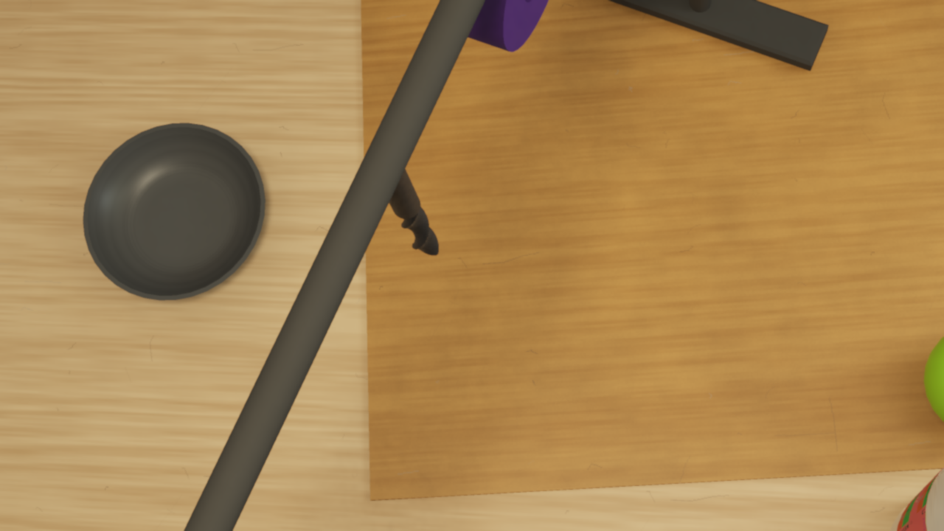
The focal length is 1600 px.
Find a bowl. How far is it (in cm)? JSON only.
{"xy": [174, 211], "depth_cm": 102.9}
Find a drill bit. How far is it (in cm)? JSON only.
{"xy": [414, 216], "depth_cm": 58.0}
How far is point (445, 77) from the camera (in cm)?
53.0
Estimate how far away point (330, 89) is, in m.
1.045
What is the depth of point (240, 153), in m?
1.014
